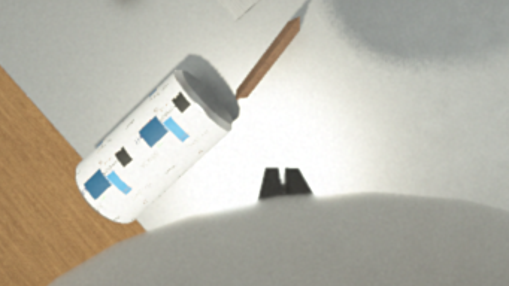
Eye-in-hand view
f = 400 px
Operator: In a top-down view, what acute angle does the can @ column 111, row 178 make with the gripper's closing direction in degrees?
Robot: 43
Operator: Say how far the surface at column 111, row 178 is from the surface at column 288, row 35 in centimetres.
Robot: 17.0
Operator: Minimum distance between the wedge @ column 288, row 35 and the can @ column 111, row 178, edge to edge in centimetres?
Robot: 1.7
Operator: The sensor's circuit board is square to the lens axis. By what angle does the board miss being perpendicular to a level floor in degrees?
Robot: 80
